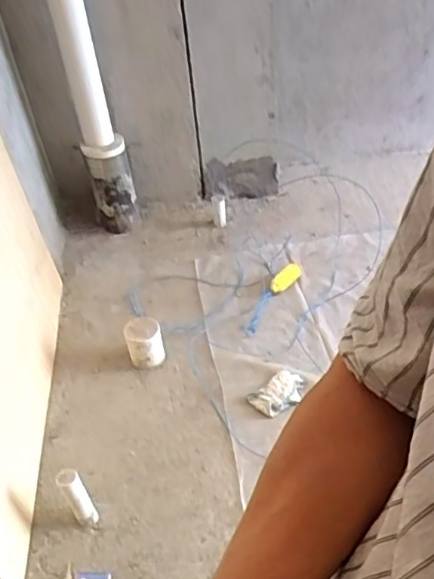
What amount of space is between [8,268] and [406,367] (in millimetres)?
1607

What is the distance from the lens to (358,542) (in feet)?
1.023

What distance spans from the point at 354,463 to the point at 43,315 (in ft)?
5.561

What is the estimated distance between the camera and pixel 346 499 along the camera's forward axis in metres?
0.311

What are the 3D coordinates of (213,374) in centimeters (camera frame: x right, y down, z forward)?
(-0.8, 27.1, 178.0)

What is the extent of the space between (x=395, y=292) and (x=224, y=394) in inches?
58.28

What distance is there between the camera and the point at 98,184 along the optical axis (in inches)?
92.52

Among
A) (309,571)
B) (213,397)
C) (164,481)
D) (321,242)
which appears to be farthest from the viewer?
(321,242)

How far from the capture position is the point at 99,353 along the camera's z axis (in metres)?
1.921

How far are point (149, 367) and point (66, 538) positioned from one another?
603 millimetres

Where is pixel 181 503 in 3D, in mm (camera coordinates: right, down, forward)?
(-97, 572, 1467)

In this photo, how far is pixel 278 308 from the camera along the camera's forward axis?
77.55 inches

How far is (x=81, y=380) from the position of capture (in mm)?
1840

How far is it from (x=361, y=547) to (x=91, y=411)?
1544 millimetres

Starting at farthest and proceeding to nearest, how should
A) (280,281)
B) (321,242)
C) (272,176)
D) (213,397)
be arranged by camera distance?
(272,176) → (321,242) → (280,281) → (213,397)

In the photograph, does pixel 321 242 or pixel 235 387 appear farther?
pixel 321 242

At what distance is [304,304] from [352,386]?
1.721 m

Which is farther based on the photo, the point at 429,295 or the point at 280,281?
the point at 280,281

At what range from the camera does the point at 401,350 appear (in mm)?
295

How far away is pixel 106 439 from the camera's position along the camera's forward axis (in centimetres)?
167.7

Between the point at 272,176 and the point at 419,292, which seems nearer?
the point at 419,292

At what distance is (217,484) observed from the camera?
1.497 metres

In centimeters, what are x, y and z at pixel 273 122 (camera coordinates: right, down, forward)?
(23.8, -65.0, 243.0)
